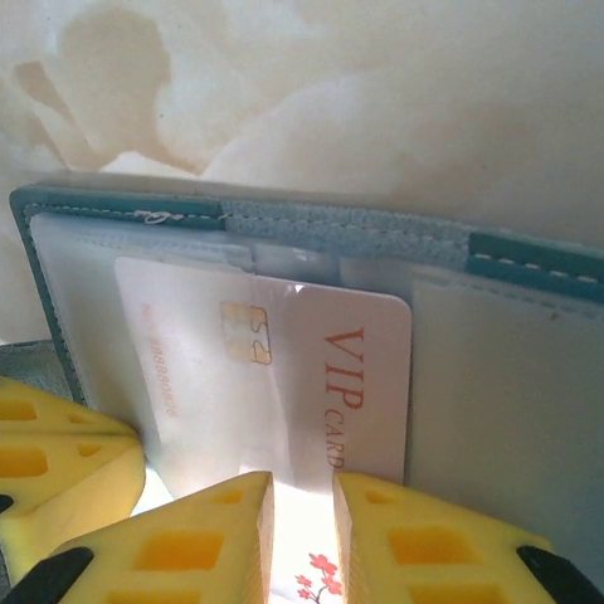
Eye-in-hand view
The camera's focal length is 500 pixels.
To center on the card holder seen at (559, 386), the arm must translate right.
In the eye-in-hand camera, the up/down gap between the gripper's aim and the card holder is 3.3 centimetres up.
